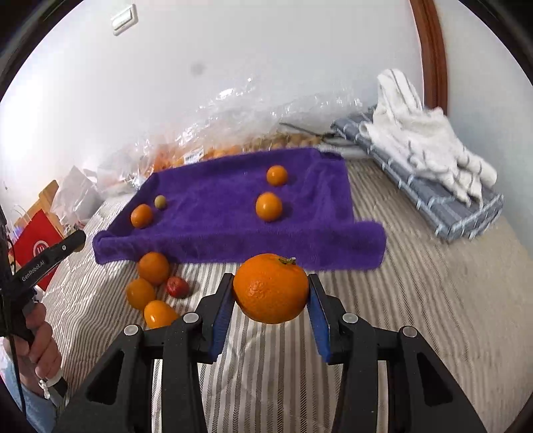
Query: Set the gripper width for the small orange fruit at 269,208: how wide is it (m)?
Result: 0.031 m.
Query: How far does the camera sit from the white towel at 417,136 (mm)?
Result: 212 mm.
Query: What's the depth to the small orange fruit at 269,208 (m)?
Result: 0.233 m.
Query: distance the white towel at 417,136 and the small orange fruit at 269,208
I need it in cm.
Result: 23.3 cm.
